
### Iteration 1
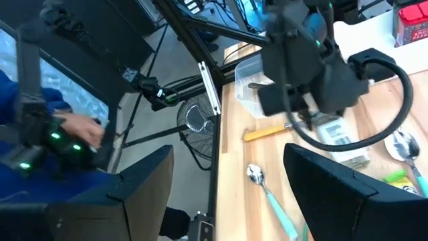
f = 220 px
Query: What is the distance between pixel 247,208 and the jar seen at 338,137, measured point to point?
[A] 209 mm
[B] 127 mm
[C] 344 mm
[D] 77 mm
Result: A

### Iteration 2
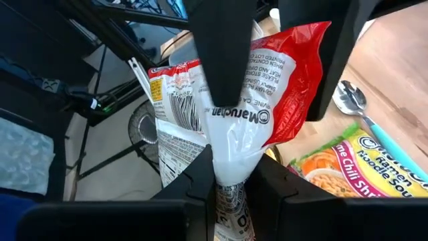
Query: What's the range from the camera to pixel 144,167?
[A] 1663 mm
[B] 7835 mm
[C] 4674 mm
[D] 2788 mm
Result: A
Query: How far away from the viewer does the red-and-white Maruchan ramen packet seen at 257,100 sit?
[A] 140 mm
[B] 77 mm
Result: B

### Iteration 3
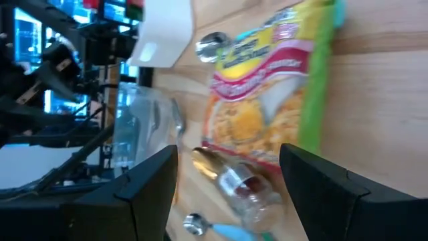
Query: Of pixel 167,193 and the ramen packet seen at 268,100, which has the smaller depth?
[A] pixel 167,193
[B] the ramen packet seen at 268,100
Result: A
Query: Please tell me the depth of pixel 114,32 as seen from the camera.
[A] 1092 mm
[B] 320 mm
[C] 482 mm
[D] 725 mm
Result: C
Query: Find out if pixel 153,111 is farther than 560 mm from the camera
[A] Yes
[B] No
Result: B

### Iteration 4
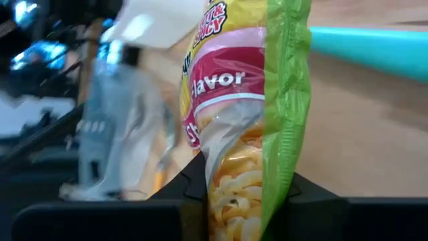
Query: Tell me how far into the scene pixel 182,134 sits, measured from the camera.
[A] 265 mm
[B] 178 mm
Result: A

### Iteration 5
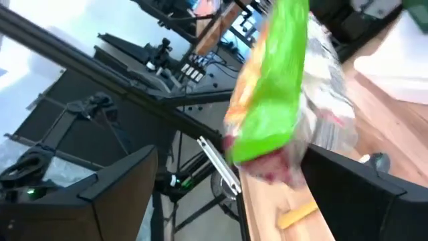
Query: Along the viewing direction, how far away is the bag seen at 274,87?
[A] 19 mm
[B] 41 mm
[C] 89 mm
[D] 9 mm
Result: C
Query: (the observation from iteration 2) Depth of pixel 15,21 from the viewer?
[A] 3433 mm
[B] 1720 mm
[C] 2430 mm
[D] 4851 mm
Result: C
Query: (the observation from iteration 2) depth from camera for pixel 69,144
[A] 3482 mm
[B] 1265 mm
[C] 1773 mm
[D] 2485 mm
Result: D
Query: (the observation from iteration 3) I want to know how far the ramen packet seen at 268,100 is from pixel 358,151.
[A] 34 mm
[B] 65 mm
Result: B
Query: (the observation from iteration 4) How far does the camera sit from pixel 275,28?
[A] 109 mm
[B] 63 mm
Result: B
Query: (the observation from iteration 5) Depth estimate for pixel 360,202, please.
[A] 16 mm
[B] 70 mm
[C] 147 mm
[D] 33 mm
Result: B
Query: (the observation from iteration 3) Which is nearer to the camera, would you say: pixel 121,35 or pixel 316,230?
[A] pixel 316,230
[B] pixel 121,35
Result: A
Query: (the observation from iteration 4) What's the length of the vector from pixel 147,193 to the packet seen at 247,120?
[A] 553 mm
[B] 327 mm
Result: B
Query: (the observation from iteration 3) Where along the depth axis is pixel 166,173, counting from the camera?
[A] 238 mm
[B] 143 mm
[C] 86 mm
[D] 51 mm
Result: C
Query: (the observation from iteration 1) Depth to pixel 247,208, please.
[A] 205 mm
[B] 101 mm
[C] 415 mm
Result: C
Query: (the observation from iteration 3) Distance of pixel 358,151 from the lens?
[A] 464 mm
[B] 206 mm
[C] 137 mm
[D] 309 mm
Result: C
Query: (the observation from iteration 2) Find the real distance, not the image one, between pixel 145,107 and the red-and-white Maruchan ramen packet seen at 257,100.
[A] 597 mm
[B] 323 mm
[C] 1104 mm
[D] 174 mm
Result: C
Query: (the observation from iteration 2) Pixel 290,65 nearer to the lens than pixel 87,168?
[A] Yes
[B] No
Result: A
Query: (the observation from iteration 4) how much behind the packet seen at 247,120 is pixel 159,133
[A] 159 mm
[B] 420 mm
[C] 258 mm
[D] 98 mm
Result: C
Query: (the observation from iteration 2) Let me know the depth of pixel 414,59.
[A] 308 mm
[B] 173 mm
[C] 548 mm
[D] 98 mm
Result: A
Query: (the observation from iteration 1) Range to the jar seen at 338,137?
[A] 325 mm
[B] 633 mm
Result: A
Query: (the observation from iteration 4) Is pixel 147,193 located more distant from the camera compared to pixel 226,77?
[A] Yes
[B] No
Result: A
